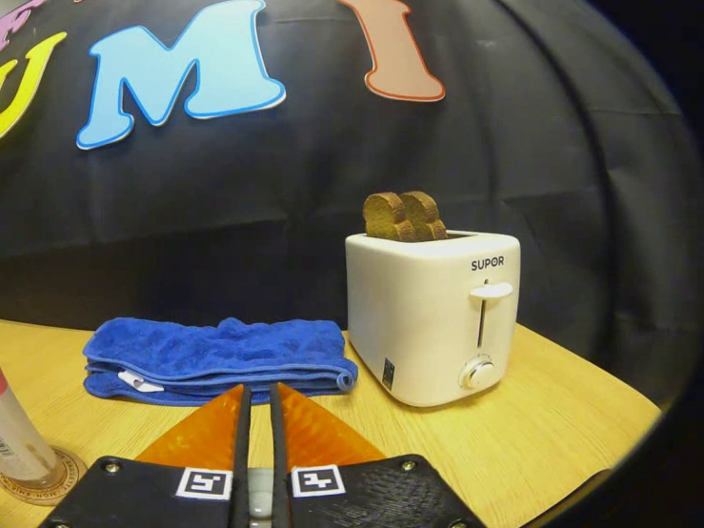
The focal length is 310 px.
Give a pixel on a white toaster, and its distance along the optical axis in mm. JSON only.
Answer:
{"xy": [432, 324], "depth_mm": 236}

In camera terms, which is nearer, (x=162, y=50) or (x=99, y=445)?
(x=99, y=445)

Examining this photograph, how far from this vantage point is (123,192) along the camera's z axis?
347 millimetres

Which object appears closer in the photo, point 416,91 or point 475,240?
point 475,240

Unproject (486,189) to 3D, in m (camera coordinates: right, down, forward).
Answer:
(0.253, -0.144, 0.505)

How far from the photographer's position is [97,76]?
0.293m

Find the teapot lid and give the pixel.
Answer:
(260, 493)

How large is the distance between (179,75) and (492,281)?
518 millimetres

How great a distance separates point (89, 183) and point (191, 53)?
0.303m

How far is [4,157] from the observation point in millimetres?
248

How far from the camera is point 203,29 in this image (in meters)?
0.333

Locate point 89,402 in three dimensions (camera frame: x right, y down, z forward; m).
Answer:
(-0.255, 0.175, 0.198)

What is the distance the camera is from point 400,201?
0.310 m

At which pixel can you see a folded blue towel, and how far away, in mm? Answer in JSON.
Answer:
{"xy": [218, 357], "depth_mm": 300}

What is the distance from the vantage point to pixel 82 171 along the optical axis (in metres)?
0.319

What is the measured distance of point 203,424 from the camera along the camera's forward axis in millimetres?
90

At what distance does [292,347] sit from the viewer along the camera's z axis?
1.150ft

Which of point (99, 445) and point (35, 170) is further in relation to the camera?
point (35, 170)

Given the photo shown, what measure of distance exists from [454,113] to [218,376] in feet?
1.914

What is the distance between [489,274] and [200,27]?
59.6cm
